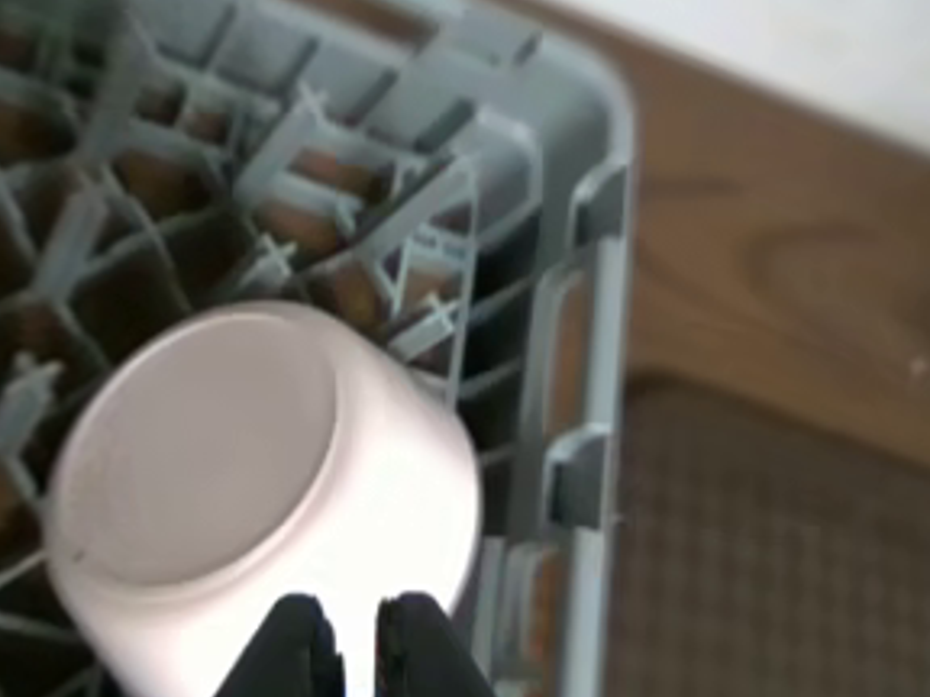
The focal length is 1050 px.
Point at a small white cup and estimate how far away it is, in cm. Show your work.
Pixel: (266, 469)
Opposite edges: (121, 684), (390, 362)
Apparent span = √((390 − 121)² + (684 − 362)²) = 420 px
Actual span ≈ 10.4 cm
Depth = focal length × actual span / apparent span = 1050 × 10.4 / 420 = 26.0 cm
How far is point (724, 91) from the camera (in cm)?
53.3
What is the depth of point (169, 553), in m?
0.25
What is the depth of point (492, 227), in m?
0.41
